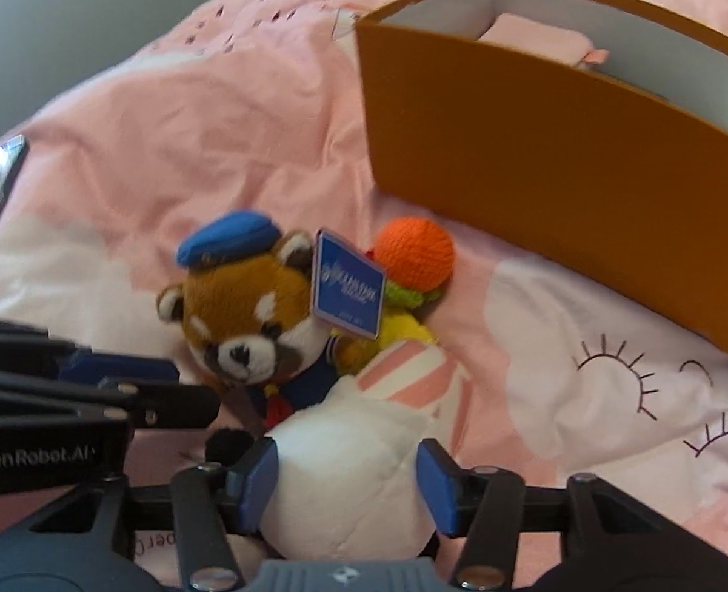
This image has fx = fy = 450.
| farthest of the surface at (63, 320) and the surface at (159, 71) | surface at (159, 71) |
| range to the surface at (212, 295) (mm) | 176 |
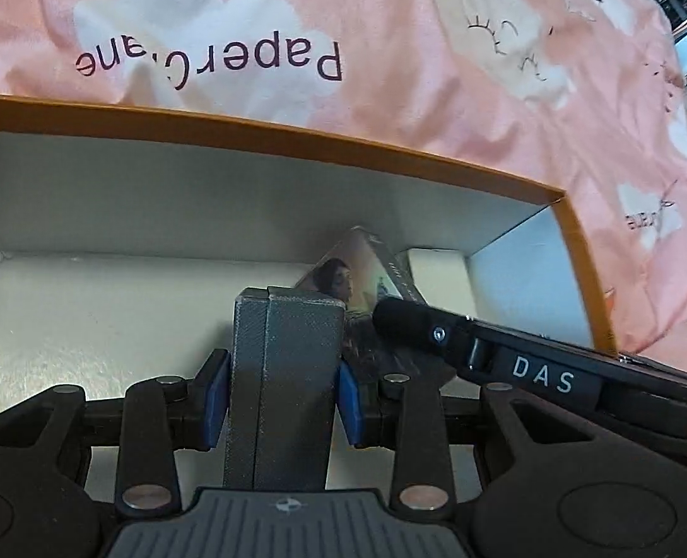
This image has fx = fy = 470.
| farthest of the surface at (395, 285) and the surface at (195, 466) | surface at (395, 285) |
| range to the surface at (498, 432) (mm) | 84 |
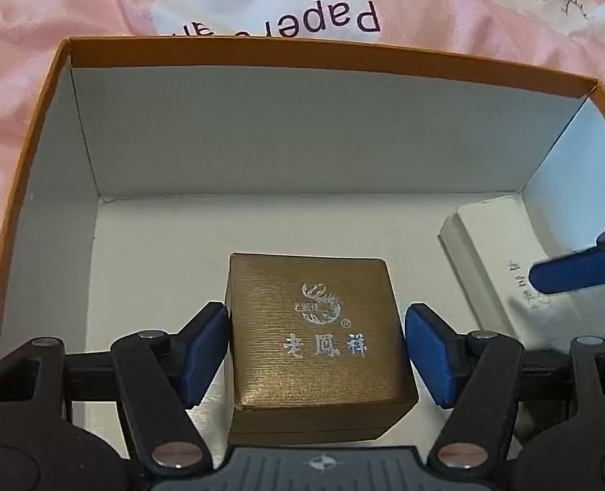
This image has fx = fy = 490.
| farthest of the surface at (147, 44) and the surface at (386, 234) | surface at (386, 234) |
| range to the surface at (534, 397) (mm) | 91 |
